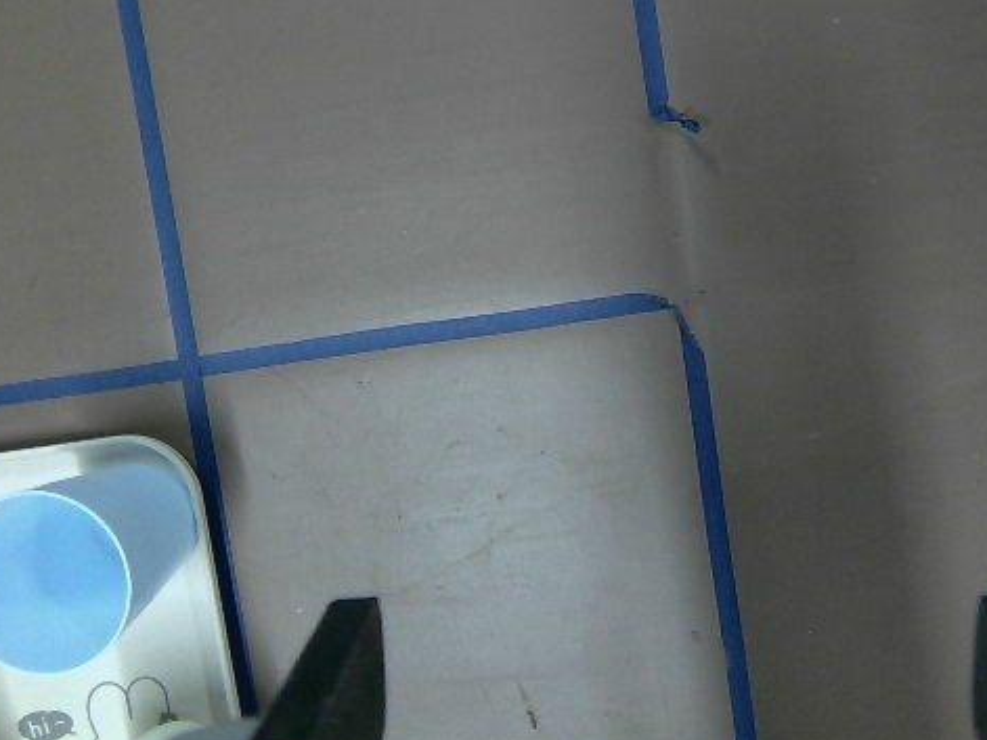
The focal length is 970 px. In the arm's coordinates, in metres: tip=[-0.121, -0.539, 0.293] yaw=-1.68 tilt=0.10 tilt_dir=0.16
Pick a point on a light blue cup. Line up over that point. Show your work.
Light blue cup: at (55, 567)
Going straight down, the gripper lands at: (662, 378)
Offset right in the image: about -0.279 m
Offset up in the image: about -0.078 m
Image right, in the arm's axes = (cos(yaw), sin(yaw)) = (cos(-1.68), sin(-1.68)) = (-0.109, -0.994)
Image up, in the arm's axes = (-sin(yaw), cos(yaw)) = (0.994, -0.109)
Move = offset right * image right + offset up * image up = -0.279 * (-0.109, -0.994) + (-0.078) * (0.994, -0.109) = (-0.047, 0.286) m
Goal = tip + move = (-0.121, -0.539) + (-0.047, 0.286) = (-0.168, -0.253) m
Distance to move = sqrt((-0.047)^2 + 0.286^2) = 0.290 m
Lined up to begin with (within 0.02 m)? 0.290 >= 0.02, so no
